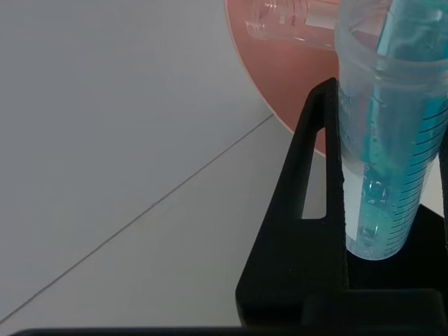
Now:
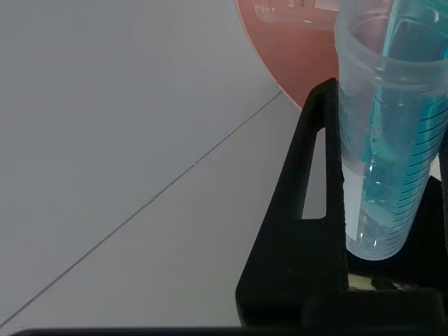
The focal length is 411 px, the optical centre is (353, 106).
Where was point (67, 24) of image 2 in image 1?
[57, 37]
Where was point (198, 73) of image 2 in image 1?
[187, 94]
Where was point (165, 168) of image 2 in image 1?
[148, 190]
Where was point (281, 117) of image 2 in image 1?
[269, 143]
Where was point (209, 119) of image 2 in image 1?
[196, 141]
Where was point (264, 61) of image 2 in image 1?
[254, 78]
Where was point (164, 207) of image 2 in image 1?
[145, 232]
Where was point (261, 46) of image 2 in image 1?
[252, 63]
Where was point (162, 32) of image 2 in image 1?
[152, 50]
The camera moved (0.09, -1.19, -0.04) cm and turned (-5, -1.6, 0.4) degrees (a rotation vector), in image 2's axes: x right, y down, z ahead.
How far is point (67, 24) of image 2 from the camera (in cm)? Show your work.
Same point in image 1: (57, 37)
Lens distortion: too large to triangulate
Depth ≈ 24.1 cm
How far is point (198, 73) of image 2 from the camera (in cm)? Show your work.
Same point in image 1: (187, 94)
Lens distortion: small
Corrected for the turn = (187, 94) rotated by (5, 1.6, -0.4) degrees = (199, 59)
Shift in y = 59 - 73 = -14 px
Pixels from centre = 59 - 106 = -47 px
Depth = (focal length × move down - pixels from centre × move ahead) / shift = (411 × (-1.19) - (-47) × (-0.04)) / (-14) = (-489.09 - 1.88) / (-14) = -490.97 / (-14) = 35.1 cm
